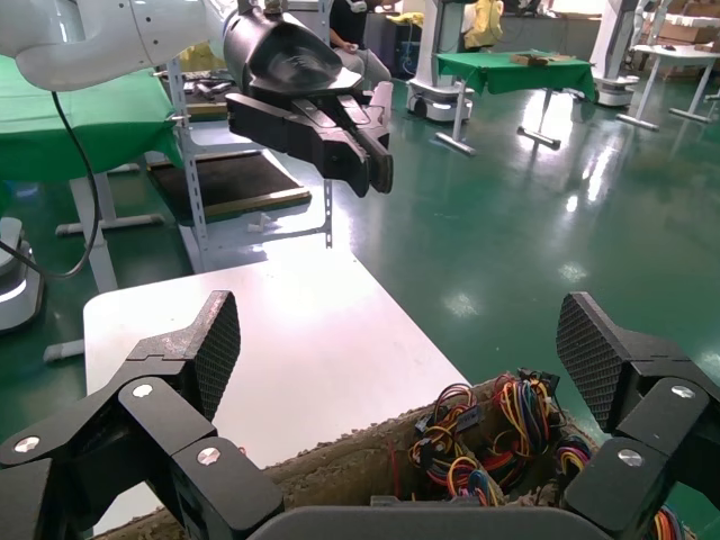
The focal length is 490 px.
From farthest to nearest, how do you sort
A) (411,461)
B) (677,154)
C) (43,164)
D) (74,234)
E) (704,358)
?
(677,154), (74,234), (704,358), (43,164), (411,461)

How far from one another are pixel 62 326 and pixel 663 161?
155.10 inches

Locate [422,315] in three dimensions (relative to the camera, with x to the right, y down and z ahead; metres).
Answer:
(0.260, 0.190, 2.044)

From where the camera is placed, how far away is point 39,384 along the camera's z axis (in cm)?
158.4

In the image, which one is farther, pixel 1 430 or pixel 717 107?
pixel 717 107

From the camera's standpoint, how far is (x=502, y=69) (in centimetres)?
316.8

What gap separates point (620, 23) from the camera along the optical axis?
4557mm

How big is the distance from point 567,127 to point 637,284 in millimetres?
2395

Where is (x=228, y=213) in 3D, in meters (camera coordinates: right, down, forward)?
(-0.468, -0.203, 1.761)

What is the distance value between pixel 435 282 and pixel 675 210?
1.74 meters

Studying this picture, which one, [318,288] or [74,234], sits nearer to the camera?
[318,288]

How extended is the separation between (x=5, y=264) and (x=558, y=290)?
221.2cm

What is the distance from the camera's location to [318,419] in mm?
736

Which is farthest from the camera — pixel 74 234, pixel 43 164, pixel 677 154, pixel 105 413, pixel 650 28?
pixel 650 28

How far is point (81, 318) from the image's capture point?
186.6 centimetres

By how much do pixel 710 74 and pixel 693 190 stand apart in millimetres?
3134

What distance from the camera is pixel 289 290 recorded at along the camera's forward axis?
1019 mm

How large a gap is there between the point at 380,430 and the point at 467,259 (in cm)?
208.9

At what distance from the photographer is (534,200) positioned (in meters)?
3.00

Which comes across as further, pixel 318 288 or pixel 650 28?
pixel 650 28

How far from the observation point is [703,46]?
4.87m

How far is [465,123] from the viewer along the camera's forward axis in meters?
4.14

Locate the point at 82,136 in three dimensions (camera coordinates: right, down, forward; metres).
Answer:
(-0.702, -0.338, 1.246)
